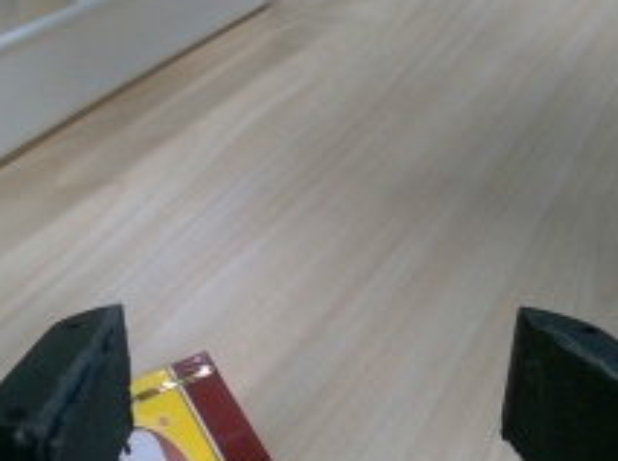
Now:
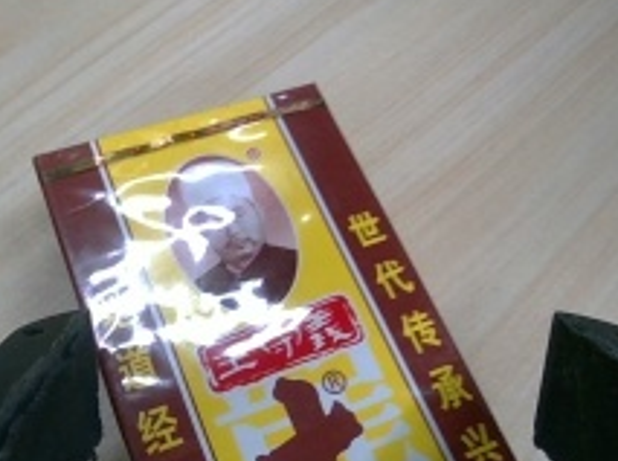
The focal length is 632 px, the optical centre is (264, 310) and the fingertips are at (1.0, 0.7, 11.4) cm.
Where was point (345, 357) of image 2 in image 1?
out of view
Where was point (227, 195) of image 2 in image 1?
out of view
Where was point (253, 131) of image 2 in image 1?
[162, 401]
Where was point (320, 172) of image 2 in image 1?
[218, 431]
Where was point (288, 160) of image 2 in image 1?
[192, 424]
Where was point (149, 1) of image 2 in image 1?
[52, 263]
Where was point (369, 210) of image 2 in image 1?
out of view
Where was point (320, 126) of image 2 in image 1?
[215, 390]
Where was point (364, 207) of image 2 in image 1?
[256, 459]
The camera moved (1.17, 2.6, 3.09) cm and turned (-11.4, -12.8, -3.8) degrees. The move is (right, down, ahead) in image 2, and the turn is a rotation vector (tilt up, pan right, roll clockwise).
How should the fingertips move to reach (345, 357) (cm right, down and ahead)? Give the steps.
Match in image 1: out of view, so can't triangulate
Depth by eye ≈ 10.8 cm
Right of the camera = (x - centre x) · depth / focal length = (345 - 264) · 10.8 / 632 = 1.4 cm
Down from the camera = (y - centre y) · depth / focal length = (357 - 310) · 10.8 / 632 = 0.8 cm
From the fingertips = (right, down, depth) - fingertips = (1.4, 0.8, 10.8) - (1.0, 0.7, 11.4) = (0.4, 0.1, -0.6) cm
Between the fingers? yes
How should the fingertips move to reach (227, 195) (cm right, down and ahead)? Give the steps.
Match in image 1: out of view, so can't triangulate
Depth by eye ≈ 11.9 cm
Right of the camera = (x - centre x) · depth / focal length = (227 - 264) · 11.9 / 632 = -0.7 cm
Down from the camera = (y - centre y) · depth / focal length = (195 - 310) · 11.9 / 632 = -2.2 cm
From the fingertips = (right, down, depth) - fingertips = (-0.7, -2.2, 11.9) - (1.0, 0.7, 11.4) = (-1.7, -2.9, 0.5) cm
Between the fingers? no
